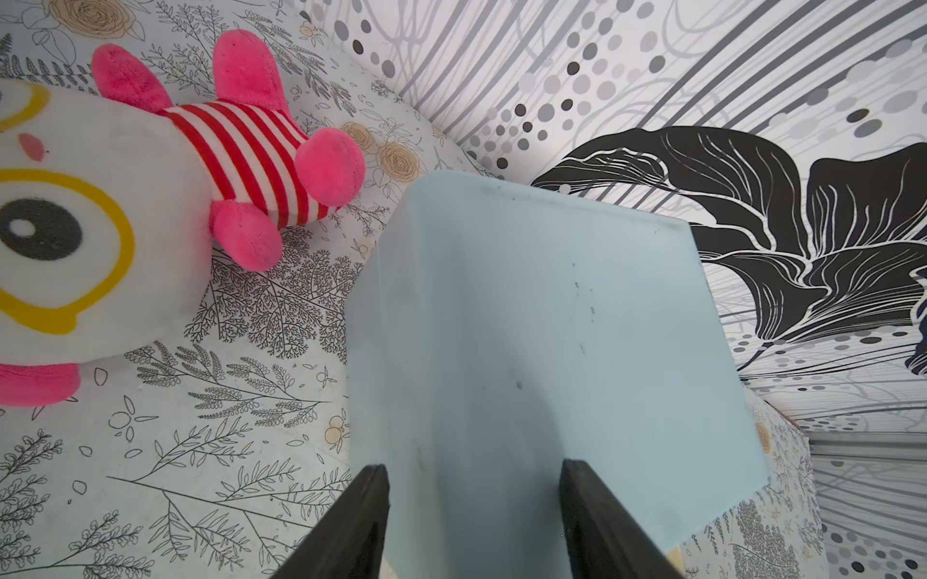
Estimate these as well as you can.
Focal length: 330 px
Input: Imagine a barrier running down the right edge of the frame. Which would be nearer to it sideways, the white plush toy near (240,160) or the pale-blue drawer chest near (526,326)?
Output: The pale-blue drawer chest
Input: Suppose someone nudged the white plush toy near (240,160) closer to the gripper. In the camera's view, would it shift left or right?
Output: Right
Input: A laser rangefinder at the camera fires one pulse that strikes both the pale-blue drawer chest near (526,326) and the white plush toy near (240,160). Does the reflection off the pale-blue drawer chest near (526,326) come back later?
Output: No
